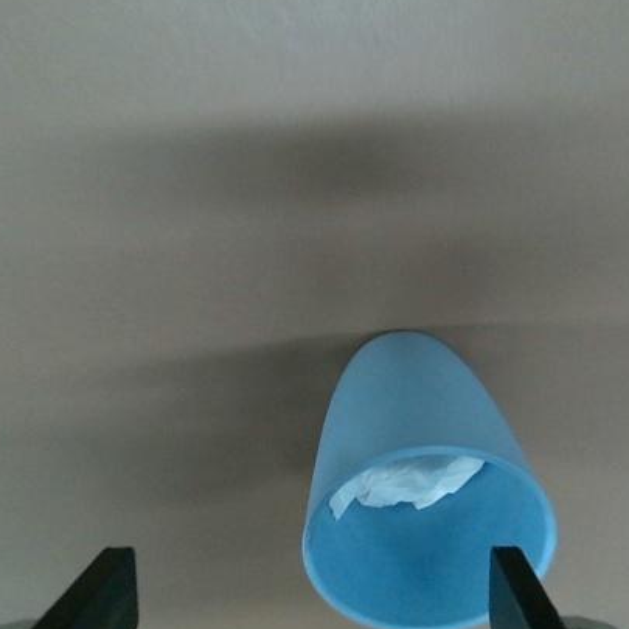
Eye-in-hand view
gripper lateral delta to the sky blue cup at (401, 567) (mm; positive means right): 29
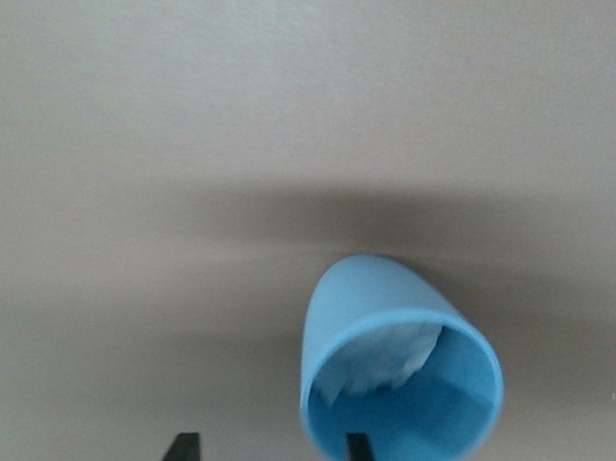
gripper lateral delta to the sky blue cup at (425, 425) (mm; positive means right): 70
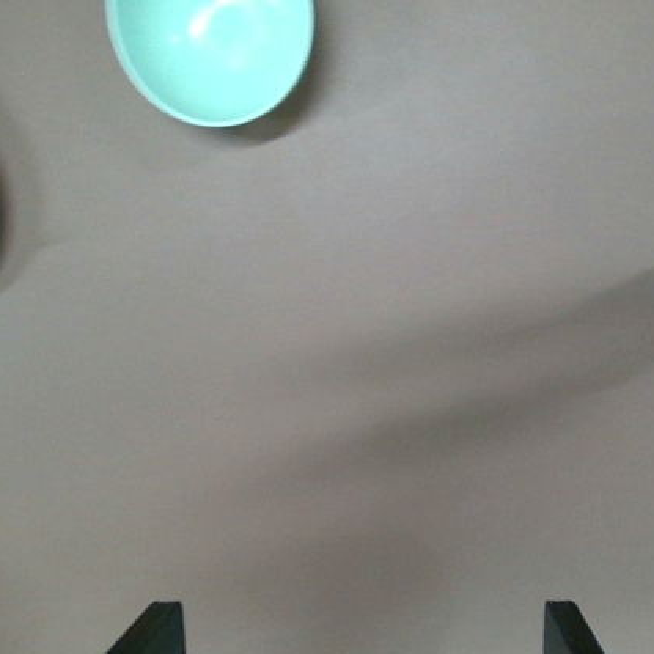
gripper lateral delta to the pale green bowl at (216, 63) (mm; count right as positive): -129
